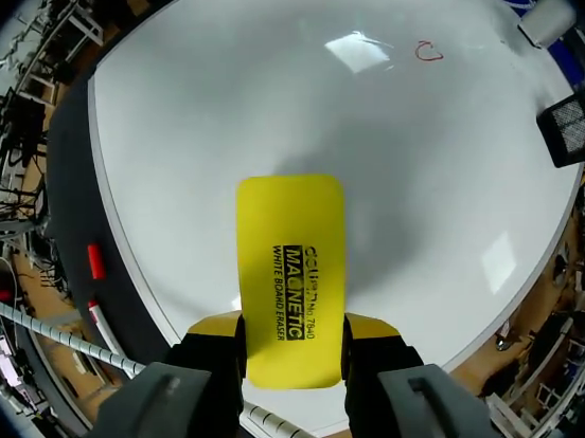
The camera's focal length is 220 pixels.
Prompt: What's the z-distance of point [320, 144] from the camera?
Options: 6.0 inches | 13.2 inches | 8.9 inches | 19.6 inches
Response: 6.0 inches

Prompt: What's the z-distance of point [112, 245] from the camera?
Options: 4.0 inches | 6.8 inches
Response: 6.8 inches

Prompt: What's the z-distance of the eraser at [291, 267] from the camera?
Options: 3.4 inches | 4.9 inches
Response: 3.4 inches

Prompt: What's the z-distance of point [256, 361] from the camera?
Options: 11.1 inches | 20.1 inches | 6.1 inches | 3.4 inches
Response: 3.4 inches

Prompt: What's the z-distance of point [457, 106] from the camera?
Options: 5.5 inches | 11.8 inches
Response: 5.5 inches

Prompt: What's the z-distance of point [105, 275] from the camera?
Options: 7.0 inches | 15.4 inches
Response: 7.0 inches

